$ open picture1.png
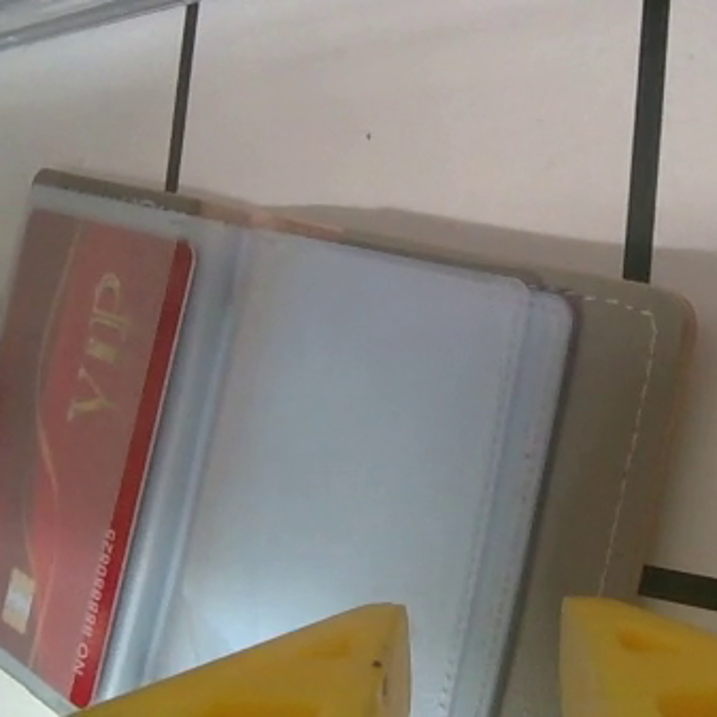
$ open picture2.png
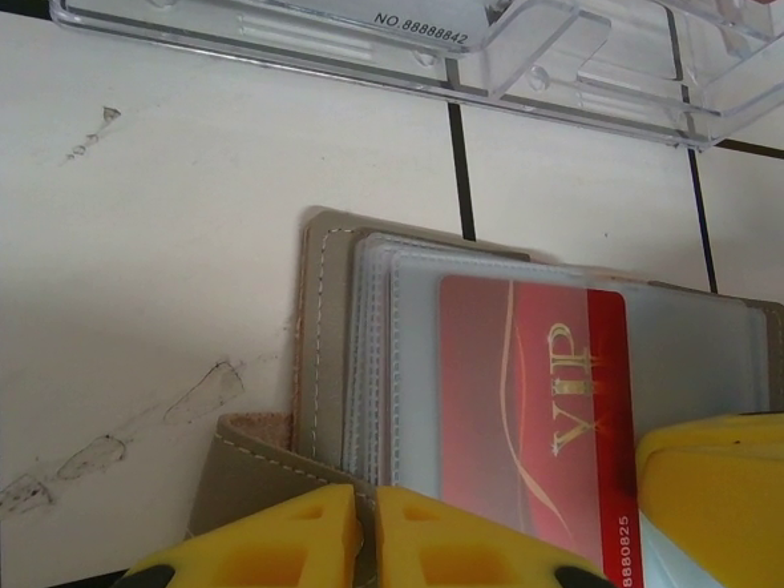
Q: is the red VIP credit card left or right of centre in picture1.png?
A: left
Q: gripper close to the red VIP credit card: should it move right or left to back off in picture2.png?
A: left
